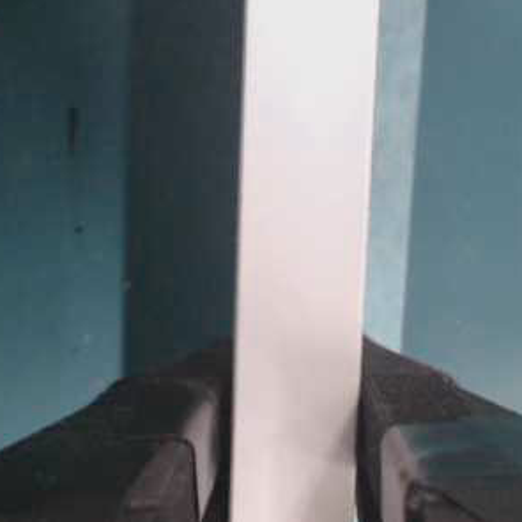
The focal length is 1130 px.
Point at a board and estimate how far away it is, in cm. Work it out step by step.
Pixel: (307, 250)
Edge pixels: (237, 293), (361, 298)
Size in the image = √((361 - 237)² + (298 - 293)²) = 124 px
True size ≈ 1.4 cm
Distance from the camera = focal length · true size / size in the image = 1130 · 1.4 / 124 = 12.8 cm
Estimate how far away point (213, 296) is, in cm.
17.3
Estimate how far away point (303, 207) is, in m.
0.125
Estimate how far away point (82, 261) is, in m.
0.175
